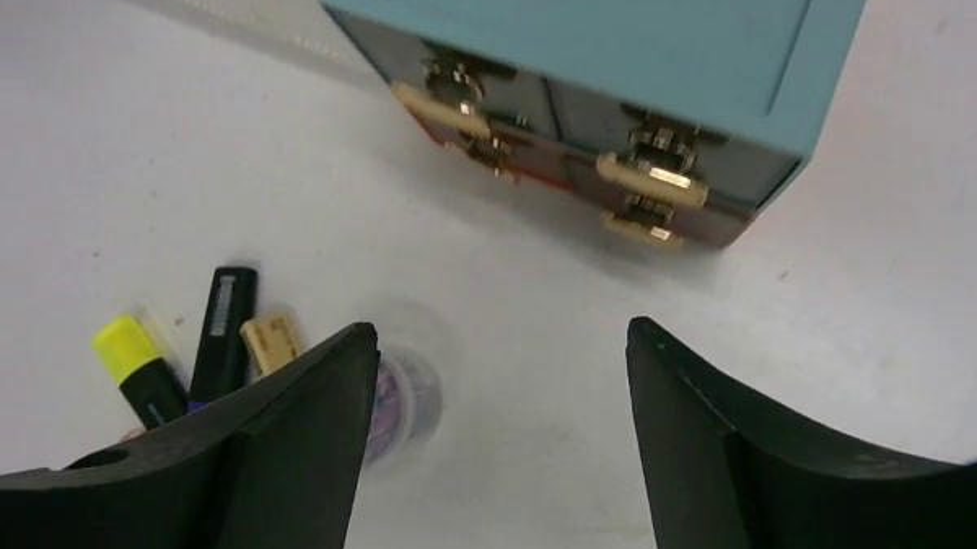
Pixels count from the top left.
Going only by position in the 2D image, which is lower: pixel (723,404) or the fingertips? Pixel (723,404)
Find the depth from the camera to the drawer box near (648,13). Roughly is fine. 20 centimetres
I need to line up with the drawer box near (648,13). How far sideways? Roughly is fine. Right by 4 centimetres
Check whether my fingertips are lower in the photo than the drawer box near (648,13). Yes
